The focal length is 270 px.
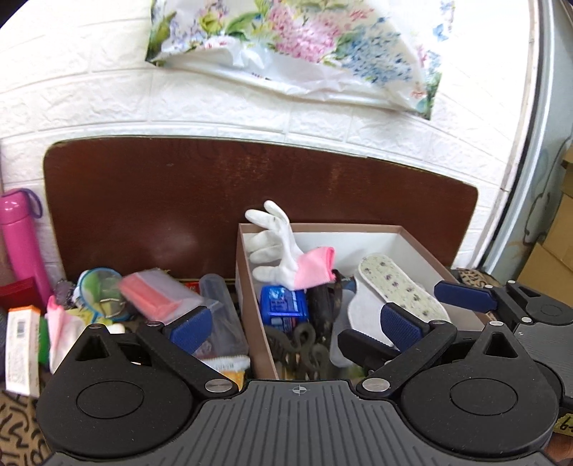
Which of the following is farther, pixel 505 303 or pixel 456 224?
pixel 456 224

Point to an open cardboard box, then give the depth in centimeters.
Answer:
(382,243), 48.6 centimeters

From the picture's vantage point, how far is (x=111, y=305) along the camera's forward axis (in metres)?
0.307

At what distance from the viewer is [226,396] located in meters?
0.055

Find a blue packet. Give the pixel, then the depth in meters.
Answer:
(283, 305), 0.325 meters

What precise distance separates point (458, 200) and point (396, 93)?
0.998 feet

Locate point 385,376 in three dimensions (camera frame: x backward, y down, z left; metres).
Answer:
(-0.061, 0.035, -0.023)

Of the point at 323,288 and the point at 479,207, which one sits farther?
the point at 479,207

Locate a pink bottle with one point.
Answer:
(22, 244)

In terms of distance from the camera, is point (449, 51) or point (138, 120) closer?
point (138, 120)

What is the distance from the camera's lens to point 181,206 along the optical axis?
35.1 centimetres

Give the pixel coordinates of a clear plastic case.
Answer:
(222, 315)

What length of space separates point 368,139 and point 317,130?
0.097m

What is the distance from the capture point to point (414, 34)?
282 millimetres

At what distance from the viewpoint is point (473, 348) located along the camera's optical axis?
0.066 m

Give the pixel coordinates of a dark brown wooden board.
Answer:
(251, 201)

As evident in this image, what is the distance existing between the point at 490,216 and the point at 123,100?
94.8 cm

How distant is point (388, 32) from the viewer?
257mm

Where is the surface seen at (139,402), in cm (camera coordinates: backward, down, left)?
(-4.7, 3.8, 3.8)

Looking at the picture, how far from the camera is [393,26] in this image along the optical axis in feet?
0.813

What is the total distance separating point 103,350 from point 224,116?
1.101ft

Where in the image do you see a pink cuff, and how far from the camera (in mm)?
(315, 268), 349 mm

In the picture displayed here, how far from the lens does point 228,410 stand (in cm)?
4.9
